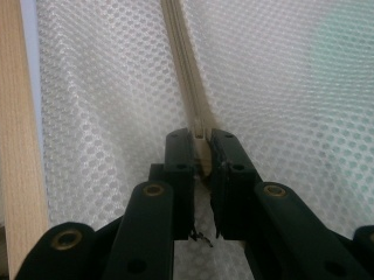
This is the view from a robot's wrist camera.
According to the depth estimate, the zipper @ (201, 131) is 10.9cm from the camera.
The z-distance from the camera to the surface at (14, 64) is 14.2cm.
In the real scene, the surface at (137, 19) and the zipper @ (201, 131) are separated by 8.2cm, point to point.
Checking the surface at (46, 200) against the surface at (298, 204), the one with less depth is the surface at (298, 204).
